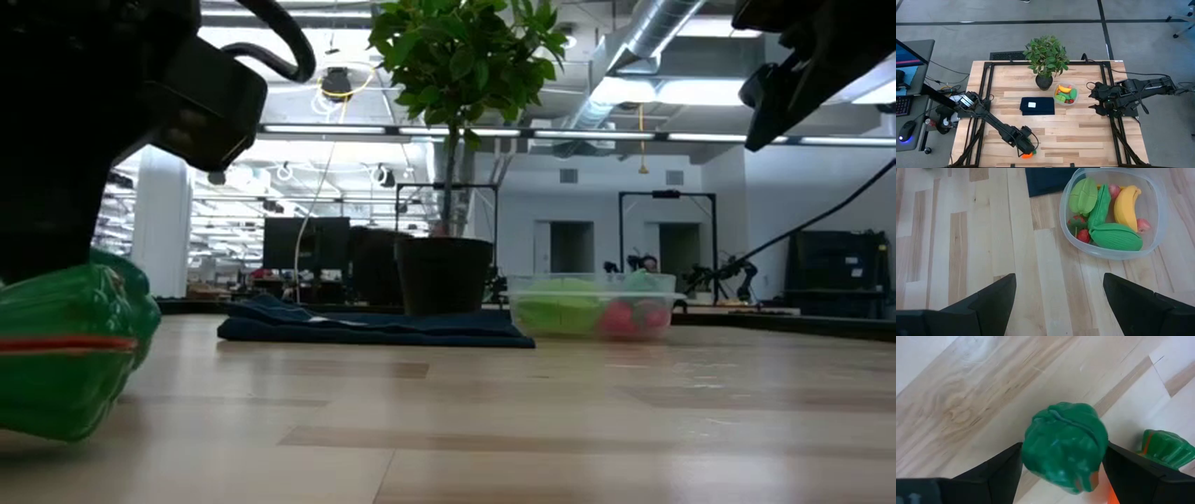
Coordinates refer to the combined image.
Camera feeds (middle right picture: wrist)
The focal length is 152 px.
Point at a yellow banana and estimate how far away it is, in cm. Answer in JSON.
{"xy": [1128, 205], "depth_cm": 26.9}
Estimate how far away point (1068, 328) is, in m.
0.261
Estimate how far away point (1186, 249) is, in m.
0.279
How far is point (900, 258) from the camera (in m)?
0.313
